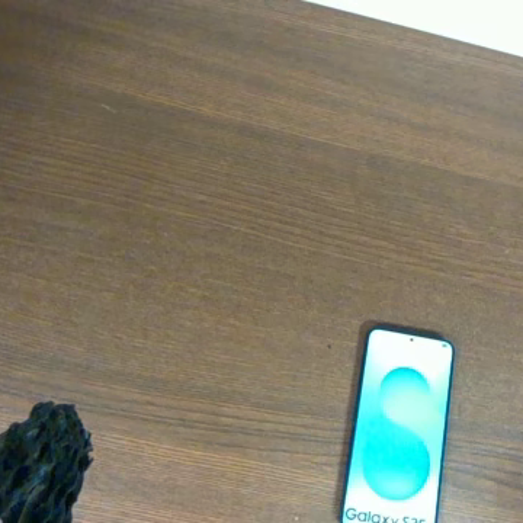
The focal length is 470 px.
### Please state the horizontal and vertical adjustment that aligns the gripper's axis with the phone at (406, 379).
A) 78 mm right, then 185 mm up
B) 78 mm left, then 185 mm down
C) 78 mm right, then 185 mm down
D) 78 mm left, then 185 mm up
C

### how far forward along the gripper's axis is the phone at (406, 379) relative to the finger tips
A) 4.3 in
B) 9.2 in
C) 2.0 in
B

